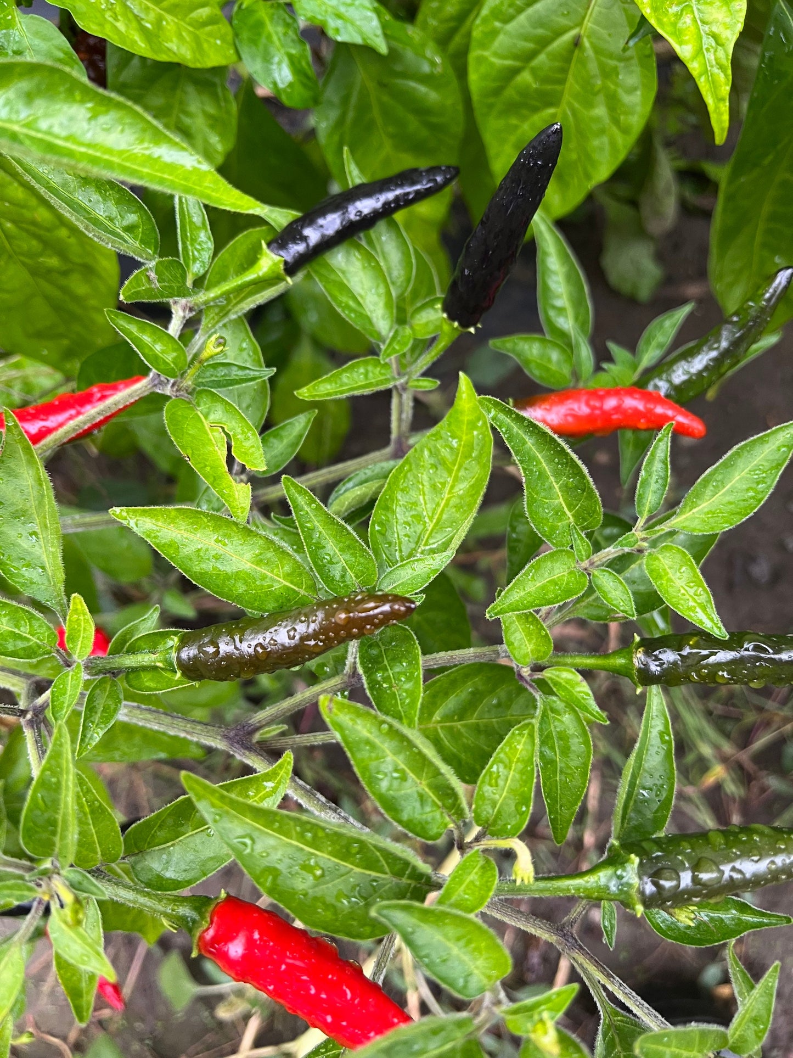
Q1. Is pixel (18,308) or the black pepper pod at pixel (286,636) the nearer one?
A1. black pepper pod at pixel (286,636)

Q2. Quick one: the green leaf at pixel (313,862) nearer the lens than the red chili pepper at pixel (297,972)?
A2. Yes.

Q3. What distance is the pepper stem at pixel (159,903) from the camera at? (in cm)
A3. 27

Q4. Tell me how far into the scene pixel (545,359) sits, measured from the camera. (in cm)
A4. 35

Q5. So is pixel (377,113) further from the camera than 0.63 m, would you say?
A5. No.

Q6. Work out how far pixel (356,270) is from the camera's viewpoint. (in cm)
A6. 32

